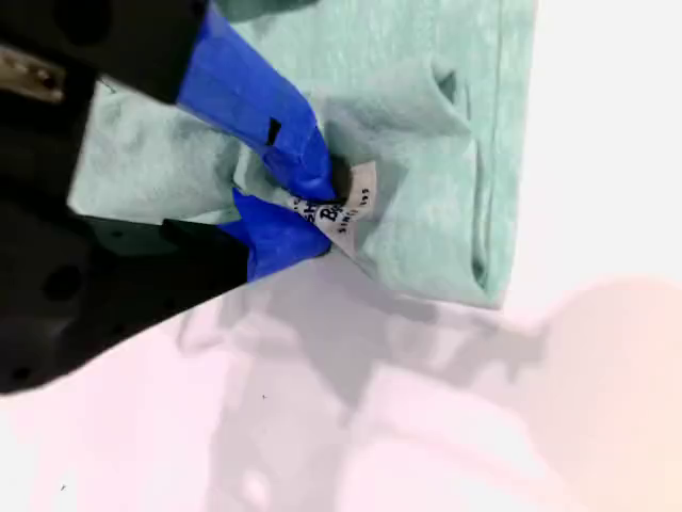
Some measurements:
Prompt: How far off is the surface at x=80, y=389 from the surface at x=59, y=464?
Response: approx 6.4cm

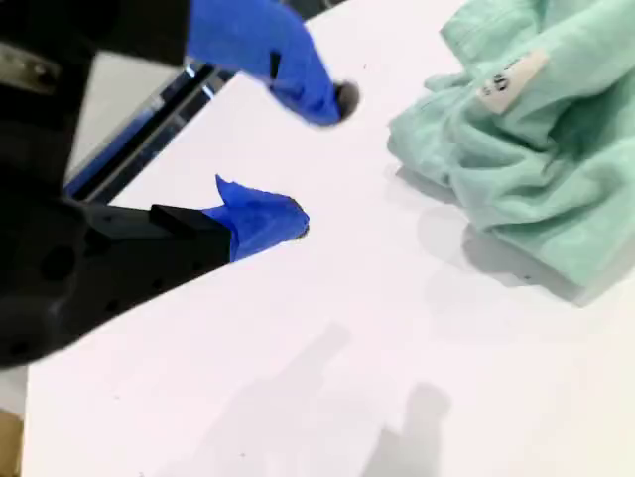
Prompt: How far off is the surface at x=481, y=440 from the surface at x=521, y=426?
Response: approx 1.4cm

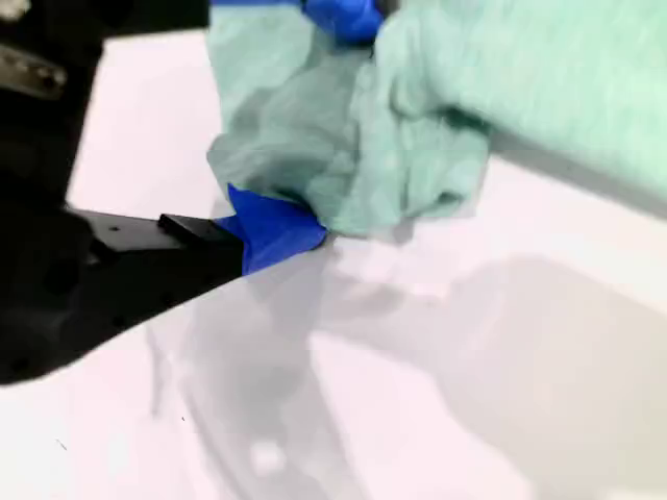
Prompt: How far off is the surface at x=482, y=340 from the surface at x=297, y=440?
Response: approx 5.8cm

